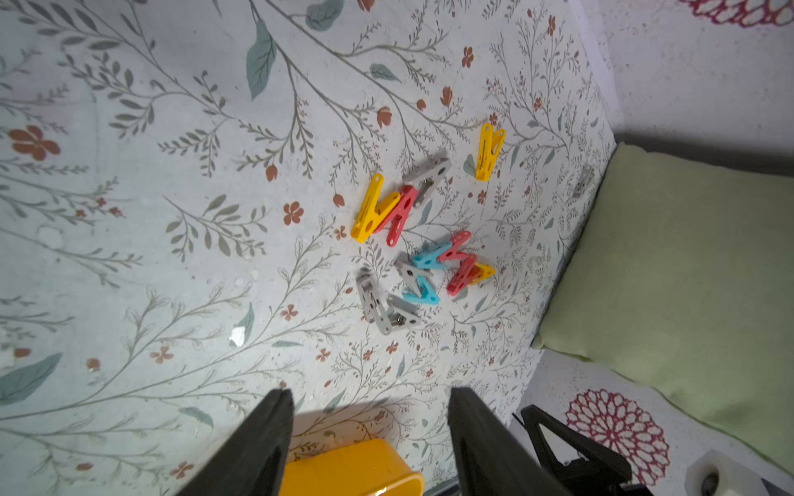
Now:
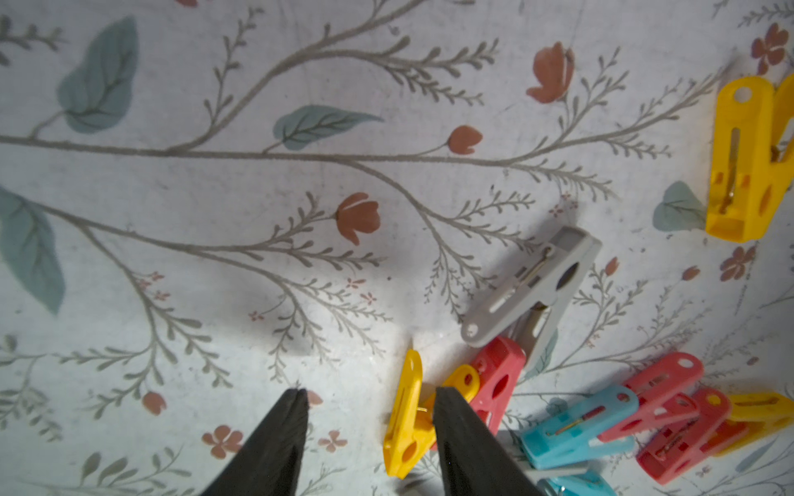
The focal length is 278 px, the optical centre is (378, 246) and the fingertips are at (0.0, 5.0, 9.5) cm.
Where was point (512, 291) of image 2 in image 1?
[422, 170]
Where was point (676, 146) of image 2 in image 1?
[471, 140]
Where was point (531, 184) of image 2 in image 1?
[435, 133]
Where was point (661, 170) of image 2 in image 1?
[467, 147]
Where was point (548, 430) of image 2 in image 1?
[422, 254]
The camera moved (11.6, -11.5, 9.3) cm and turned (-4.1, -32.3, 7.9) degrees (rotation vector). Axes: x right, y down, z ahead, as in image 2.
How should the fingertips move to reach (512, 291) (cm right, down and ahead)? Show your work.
In image 1: (422, 170)
Lens distortion: small
With the camera's turn undone = (422, 170) rotated by (4.1, 32.3, -7.9) degrees = (607, 100)
Disparity in y = 100 - 291 = -191 px
Pixels from centre = 100 - 246 = -146 px
Depth = (focal length × move down - pixels from centre × move ahead) / disparity = (278 × (-11.5) - (-146) × 9.3) / (-191) = (-3197 - (-1357.8)) / (-191) = -1839.2 / (-191) = 9.6 cm
Right of the camera = (x - centre x) × depth / focal length = (512 - 378) × 9.6 / 278 = 4.6 cm
Down from the camera = (y - centre y) × depth / focal length = (291 - 246) × 9.6 / 278 = 1.6 cm
Offset = (right, down, depth) - fingertips = (4.6, 1.6, 9.6) - (0.0, 5.0, 9.5) = (4.6, -3.4, 0.1) cm
Between the fingers? no
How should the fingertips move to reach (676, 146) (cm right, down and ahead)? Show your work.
In image 1: (471, 140)
Lens distortion: small, but non-square pixels can throw off triangulation
Estimated depth ≈ 10.4 cm
Right of the camera ≈ 11.2 cm
Down from the camera ≈ -3.5 cm
Offset = (right, down, depth) - fingertips = (11.2, -3.5, 10.4) - (0.0, 5.0, 9.5) = (11.2, -8.5, 0.9) cm
Between the fingers? no
